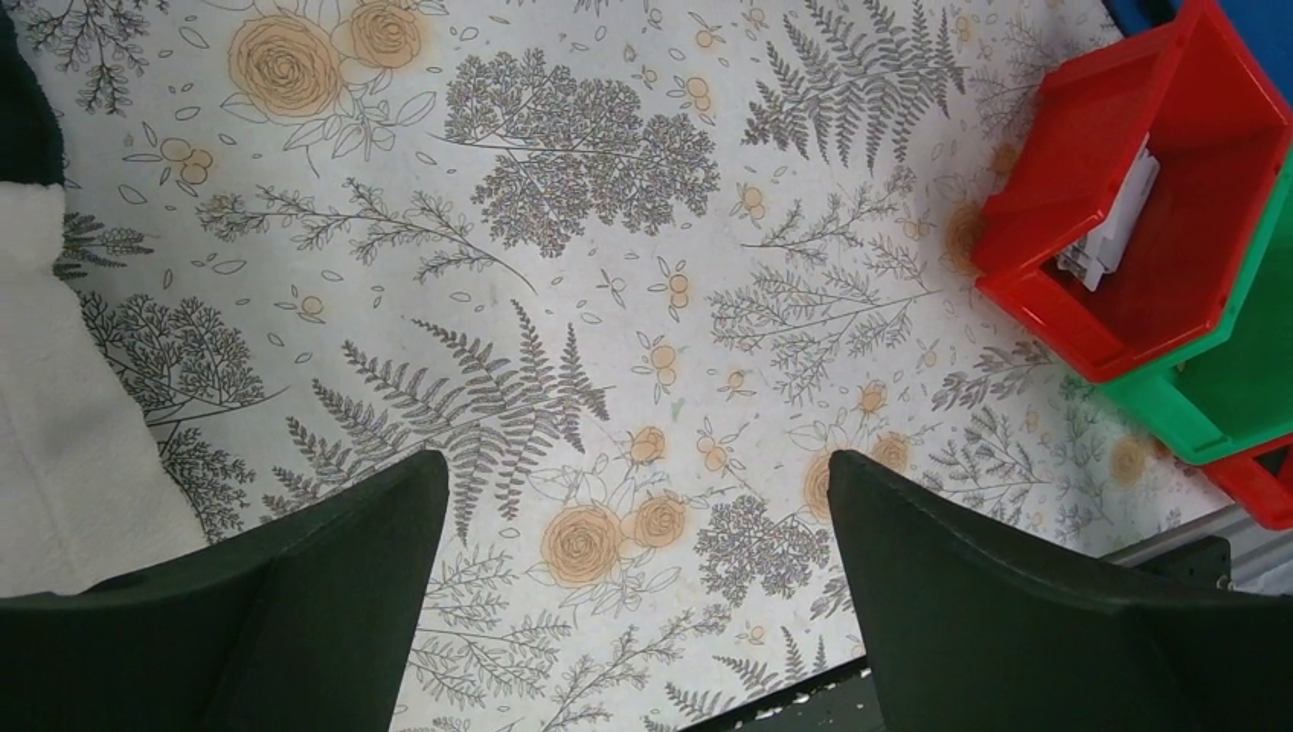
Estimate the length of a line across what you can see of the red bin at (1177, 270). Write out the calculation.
Physical size: about 13.3 cm
Edges: (1031, 132), (1251, 237)
Apparent size = sqrt((1251 - 1031)^2 + (237 - 132)^2) = 244 px
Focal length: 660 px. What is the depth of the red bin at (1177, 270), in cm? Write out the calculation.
Depth = focal length * physical size / apparent size = 660 * 13.3 / 244 = 36.0 cm
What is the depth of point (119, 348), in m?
0.24
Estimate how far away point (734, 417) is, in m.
0.34
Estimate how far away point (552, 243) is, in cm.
29.8
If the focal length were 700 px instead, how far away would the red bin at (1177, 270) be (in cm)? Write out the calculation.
Depth = focal length * physical size / apparent size = 700 * 13.3 / 244 = 38.2 cm
